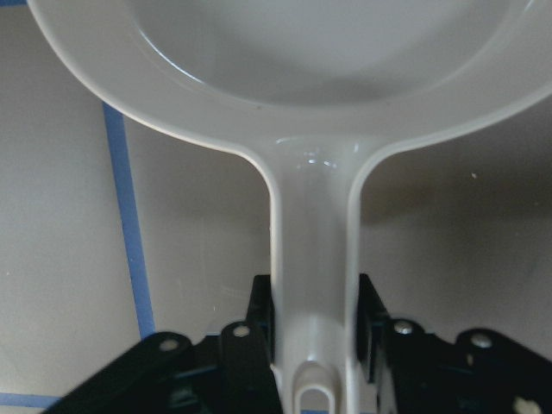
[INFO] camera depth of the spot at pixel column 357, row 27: 6.3 in
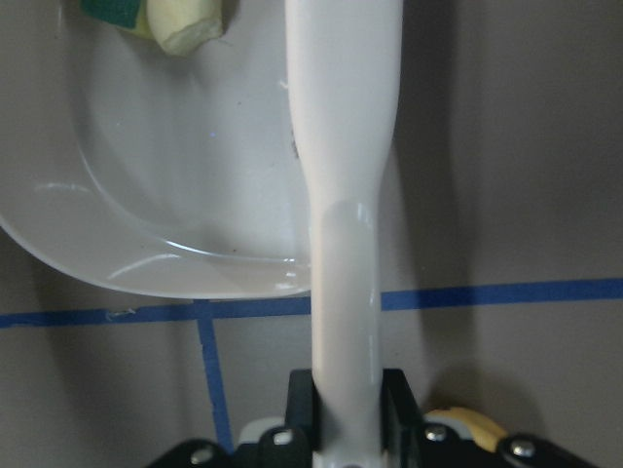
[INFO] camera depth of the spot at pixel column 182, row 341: 10.5 in
